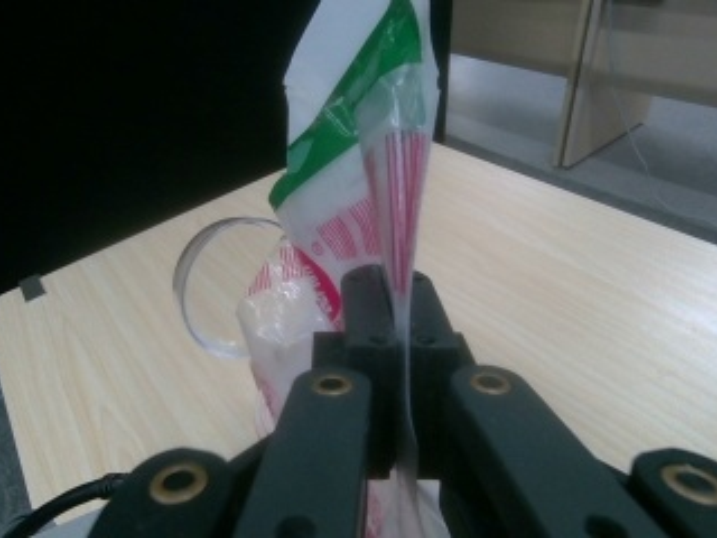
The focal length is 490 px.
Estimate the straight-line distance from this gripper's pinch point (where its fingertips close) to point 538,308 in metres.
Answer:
0.363

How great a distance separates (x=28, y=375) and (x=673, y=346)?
54.9 centimetres

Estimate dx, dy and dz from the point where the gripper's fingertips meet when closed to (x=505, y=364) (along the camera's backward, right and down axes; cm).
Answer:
(-28.0, 11.3, 6.9)

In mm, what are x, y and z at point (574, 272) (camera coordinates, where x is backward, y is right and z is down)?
(-472, 205, 3)

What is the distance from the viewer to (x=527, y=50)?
1750 mm

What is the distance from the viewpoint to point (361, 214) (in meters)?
0.134

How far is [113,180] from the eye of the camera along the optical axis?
3.184ft

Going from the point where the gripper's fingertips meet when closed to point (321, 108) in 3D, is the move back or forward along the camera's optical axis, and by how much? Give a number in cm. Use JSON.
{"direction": "forward", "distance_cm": 2.0}

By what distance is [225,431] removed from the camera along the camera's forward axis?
0.364 meters

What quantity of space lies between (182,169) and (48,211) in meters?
0.277

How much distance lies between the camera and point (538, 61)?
173.7 centimetres

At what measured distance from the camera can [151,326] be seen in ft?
1.513

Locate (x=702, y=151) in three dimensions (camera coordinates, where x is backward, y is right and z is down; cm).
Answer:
(-181.1, 124.2, -42.6)

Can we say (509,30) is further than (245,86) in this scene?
Yes

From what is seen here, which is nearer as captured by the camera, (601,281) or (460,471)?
(460,471)

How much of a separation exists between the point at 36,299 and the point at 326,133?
1.665 feet

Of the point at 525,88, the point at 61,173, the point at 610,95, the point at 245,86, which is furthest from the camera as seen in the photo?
the point at 525,88

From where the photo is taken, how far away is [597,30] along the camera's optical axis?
1.536 meters

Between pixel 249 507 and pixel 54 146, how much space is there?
1043 mm

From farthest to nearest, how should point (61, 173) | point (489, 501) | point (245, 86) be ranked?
point (245, 86) > point (61, 173) > point (489, 501)

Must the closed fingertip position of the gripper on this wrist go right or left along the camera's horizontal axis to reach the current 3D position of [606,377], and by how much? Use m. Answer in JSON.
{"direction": "right", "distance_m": 0.183}

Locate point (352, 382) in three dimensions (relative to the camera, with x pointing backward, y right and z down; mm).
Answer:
(-72, -1, 17)

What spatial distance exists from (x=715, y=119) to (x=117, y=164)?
219.0 centimetres

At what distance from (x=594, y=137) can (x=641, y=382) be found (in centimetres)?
168.3

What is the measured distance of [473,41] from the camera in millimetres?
1915

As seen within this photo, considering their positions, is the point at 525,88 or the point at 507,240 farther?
the point at 525,88

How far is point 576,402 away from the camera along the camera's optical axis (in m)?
0.362
